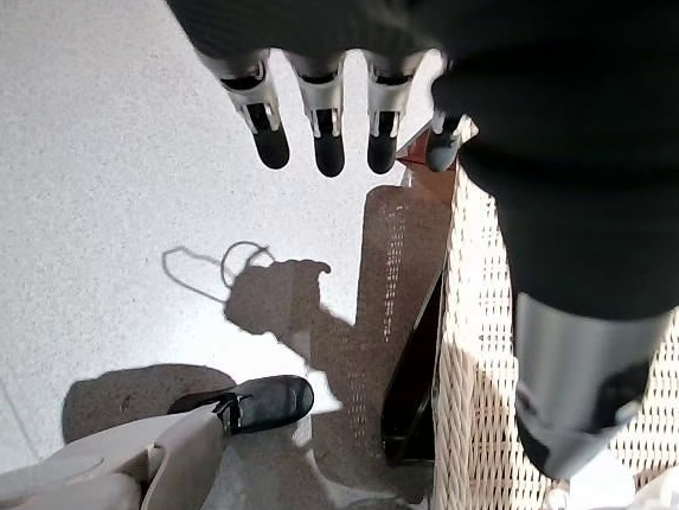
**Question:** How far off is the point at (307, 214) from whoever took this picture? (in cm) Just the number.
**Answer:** 55.6

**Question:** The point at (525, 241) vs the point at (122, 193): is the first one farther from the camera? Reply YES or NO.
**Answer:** NO

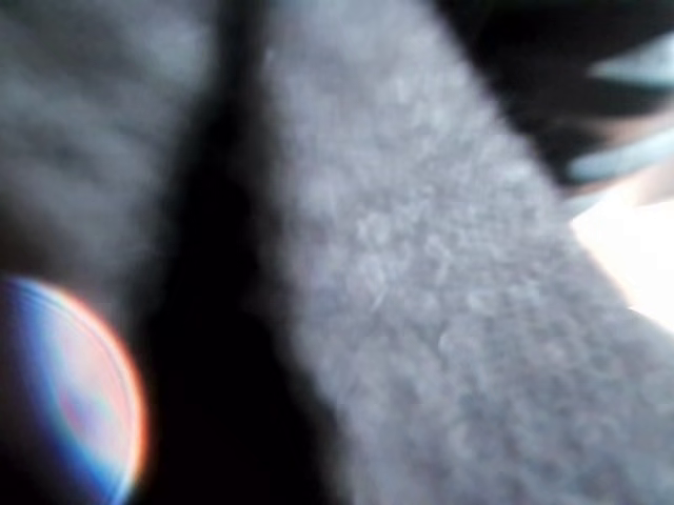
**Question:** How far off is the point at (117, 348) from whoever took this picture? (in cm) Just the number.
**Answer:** 6.8

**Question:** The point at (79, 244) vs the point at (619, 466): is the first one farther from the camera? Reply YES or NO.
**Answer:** YES

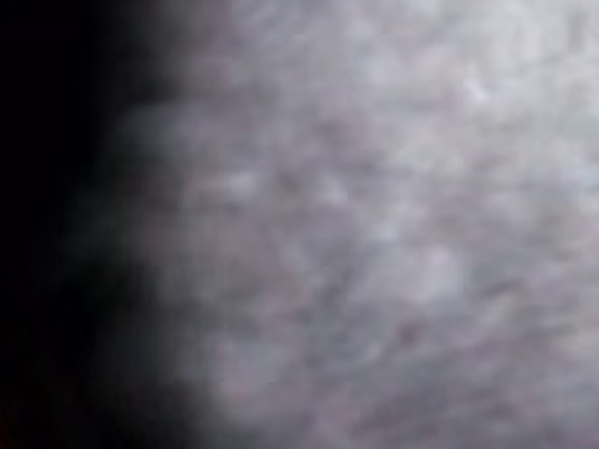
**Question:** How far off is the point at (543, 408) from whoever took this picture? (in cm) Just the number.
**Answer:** 4.9

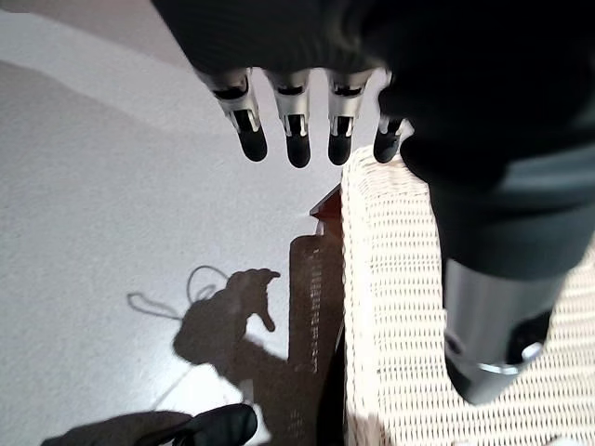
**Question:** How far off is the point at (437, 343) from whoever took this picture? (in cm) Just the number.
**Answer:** 27.5

